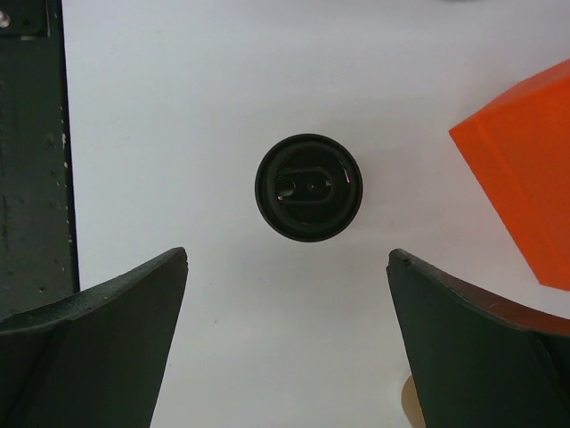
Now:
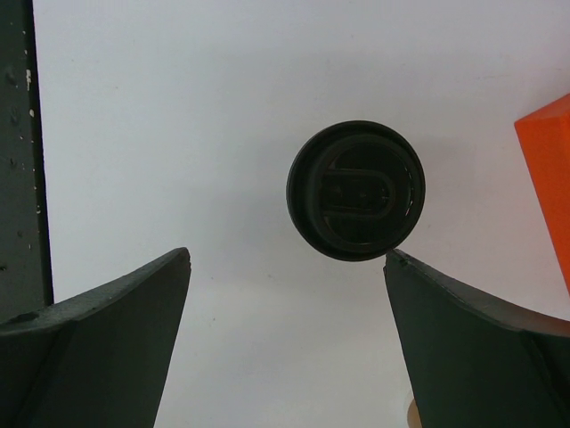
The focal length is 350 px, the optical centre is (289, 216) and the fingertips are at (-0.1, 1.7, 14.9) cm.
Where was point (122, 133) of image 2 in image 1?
[135, 173]
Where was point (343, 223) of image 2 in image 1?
[299, 210]
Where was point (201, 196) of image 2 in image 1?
[200, 217]
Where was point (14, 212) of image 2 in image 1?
[52, 242]
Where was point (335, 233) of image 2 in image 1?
[295, 218]
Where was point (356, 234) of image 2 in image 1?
[311, 216]
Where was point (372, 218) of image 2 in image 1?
[321, 203]
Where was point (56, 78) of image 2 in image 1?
[83, 137]
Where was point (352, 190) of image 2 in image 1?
[302, 183]
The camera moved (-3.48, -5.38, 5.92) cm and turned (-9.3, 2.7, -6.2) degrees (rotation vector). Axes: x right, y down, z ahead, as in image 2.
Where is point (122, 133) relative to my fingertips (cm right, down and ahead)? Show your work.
Match in image 1: (135, 173)
Lens distortion: small
Without the rotation = (135, 173) rotated by (9.3, -2.7, 6.2) degrees = (118, 93)
Parallax in y = 93 − 133 = -40 px
Pixels from centre = 93 − 216 = -123 px
Depth = (focal length × move down − pixels from centre × move ahead) ÷ parallax = (350 × (-5.38) − (-123) × 5.92) ÷ (-40) = (-1883 − (-728.16)) ÷ (-40) = -1154.84 ÷ (-40) = 28.9 cm
Right of the camera ≈ -13.9 cm
Down from the camera ≈ -6.9 cm
From the fingertips = (right, down, depth) − fingertips = (-13.9, -6.9, 28.9) − (-0.1, 1.7, 14.9) = (-13.8, -8.6, 14.0) cm
If I closed now, would that point be between the fingertips? no
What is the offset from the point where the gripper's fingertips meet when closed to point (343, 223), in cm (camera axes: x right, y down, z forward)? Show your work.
Match in image 1: (299, 210)
Lens distortion: small
Without the rotation = (299, 210) rotated by (9.3, -2.7, 6.2) degrees = (286, 153)
Parallax in y = 153 − 223 = -70 px
Pixels from centre = 153 − 216 = -63 px
Depth = (focal length × move down − pixels from centre × move ahead) ÷ parallax = (350 × (-5.38) − (-63) × 5.92) ÷ (-70) = (-1883 − (-372.96)) ÷ (-70) = -1510.04 ÷ (-70) = 21.6 cm
Right of the camera = (x − centre x) × depth ÷ focal length = (343 − 289) × 21.6 ÷ 350 = 3.3 cm
Down from the camera = (y − centre y) × depth ÷ focal length = (223 − 216) × 21.6 ÷ 350 = 0.4 cm
From the fingertips = (right, down, depth) − fingertips = (3.3, 0.4, 21.6) − (-0.1, 1.7, 14.9) = (3.4, -1.3, 6.7) cm
If I closed now, would that point be between the fingertips? no
